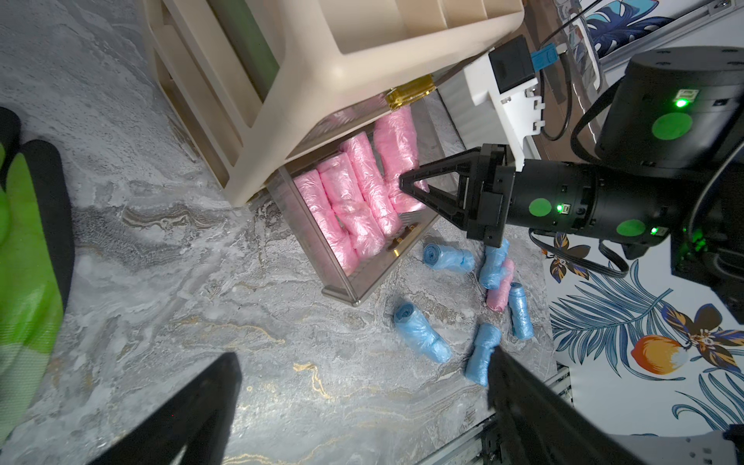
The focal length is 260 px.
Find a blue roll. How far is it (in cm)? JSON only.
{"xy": [422, 338], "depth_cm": 38.6}
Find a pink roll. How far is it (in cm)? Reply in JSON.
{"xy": [308, 183], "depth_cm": 23.9}
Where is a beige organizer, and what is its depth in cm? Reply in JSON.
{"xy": [223, 60], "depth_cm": 15.2}
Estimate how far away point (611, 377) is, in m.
0.653
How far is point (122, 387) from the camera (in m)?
0.232
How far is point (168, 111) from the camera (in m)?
0.278
